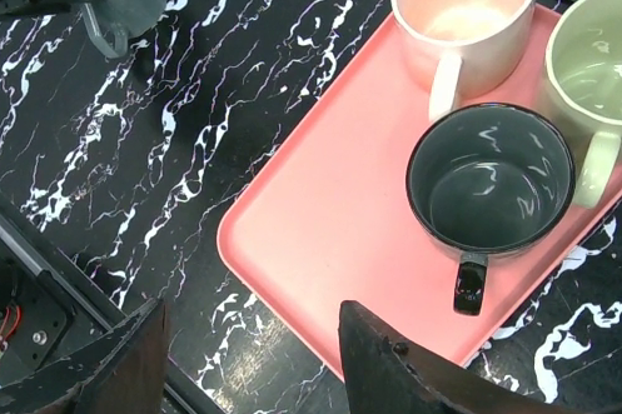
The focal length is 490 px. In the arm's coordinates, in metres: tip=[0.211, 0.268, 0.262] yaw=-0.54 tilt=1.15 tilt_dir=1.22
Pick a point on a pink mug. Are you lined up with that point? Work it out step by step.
Pink mug: pixel (466, 3)
Spot straight below the gripper: (387, 342)
Gap right in the picture ≈ 0.083 m
Gap up in the picture ≈ 0.248 m
Picture right, in the arm's axes = (cos(yaw), sin(yaw)) = (cos(-0.54), sin(-0.54)) = (0.858, -0.514)
Picture up, in the arm's axes = (-sin(yaw), cos(yaw)) = (0.514, 0.858)
Move = gap right × picture right + gap up × picture up = 0.083 × (0.858, -0.514) + 0.248 × (0.514, 0.858) = (0.199, 0.170) m
New position = tip + move = (0.211, 0.268) + (0.199, 0.170) = (0.410, 0.438) m
Distance to move = √(0.199² + 0.170²) = 0.262 m
Lined up (within 0.02 m)? 0.262 ≥ 0.02, so no
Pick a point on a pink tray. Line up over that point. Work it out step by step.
Pink tray: pixel (343, 240)
Spot straight below the gripper: (387, 342)
Gap right in the picture ≈ -0.027 m
Gap up in the picture ≈ 0.080 m
Picture right, in the arm's axes = (cos(yaw), sin(yaw)) = (cos(-0.54), sin(-0.54)) = (0.858, -0.514)
Picture up, in the arm's axes = (-sin(yaw), cos(yaw)) = (0.514, 0.858)
Move = gap right × picture right + gap up × picture up = -0.027 × (0.858, -0.514) + 0.080 × (0.514, 0.858) = (0.018, 0.083) m
New position = tip + move = (0.211, 0.268) + (0.018, 0.083) = (0.229, 0.351) m
Distance to move = √(0.018² + 0.083²) = 0.085 m
Lined up before moving (within 0.02 m)? 0.085 ≥ 0.02, so no
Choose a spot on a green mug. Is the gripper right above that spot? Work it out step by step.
Green mug: pixel (605, 59)
Spot straight below the gripper: (387, 342)
Gap right in the picture ≈ 0.161 m
Gap up in the picture ≈ 0.178 m
Picture right, in the arm's axes = (cos(yaw), sin(yaw)) = (cos(-0.54), sin(-0.54)) = (0.858, -0.514)
Picture up, in the arm's axes = (-sin(yaw), cos(yaw)) = (0.514, 0.858)
Move = gap right × picture right + gap up × picture up = 0.161 × (0.858, -0.514) + 0.178 × (0.514, 0.858) = (0.230, 0.070) m
New position = tip + move = (0.211, 0.268) + (0.230, 0.070) = (0.441, 0.338) m
Distance to move = √(0.230² + 0.070²) = 0.240 m
Lined up (within 0.02 m)? 0.240 ≥ 0.02, so no
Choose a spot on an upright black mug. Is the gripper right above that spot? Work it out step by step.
Upright black mug: pixel (489, 198)
Spot straight below the gripper: (387, 342)
Gap right in the picture ≈ 0.081 m
Gap up in the picture ≈ 0.098 m
Picture right, in the arm's axes = (cos(yaw), sin(yaw)) = (cos(-0.54), sin(-0.54)) = (0.858, -0.514)
Picture up, in the arm's axes = (-sin(yaw), cos(yaw)) = (0.514, 0.858)
Move = gap right × picture right + gap up × picture up = 0.081 × (0.858, -0.514) + 0.098 × (0.514, 0.858) = (0.120, 0.042) m
New position = tip + move = (0.211, 0.268) + (0.120, 0.042) = (0.331, 0.310) m
Distance to move = √(0.120² + 0.042²) = 0.127 m
Lined up (within 0.02 m)? 0.127 ≥ 0.02, so no
